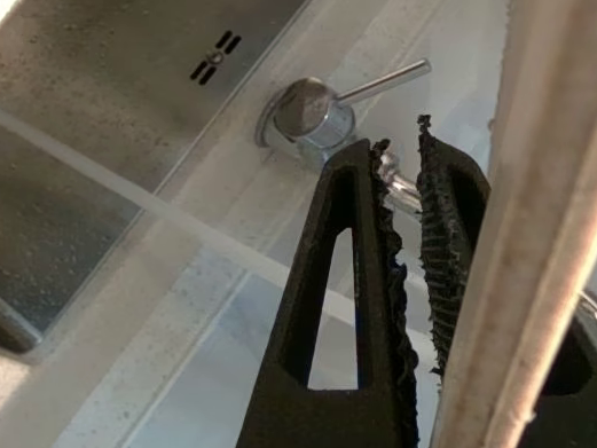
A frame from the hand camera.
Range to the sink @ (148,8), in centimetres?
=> around 57.9 centimeters
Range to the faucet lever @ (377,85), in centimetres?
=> around 49.7 centimeters
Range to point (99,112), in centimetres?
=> around 55.6 centimeters
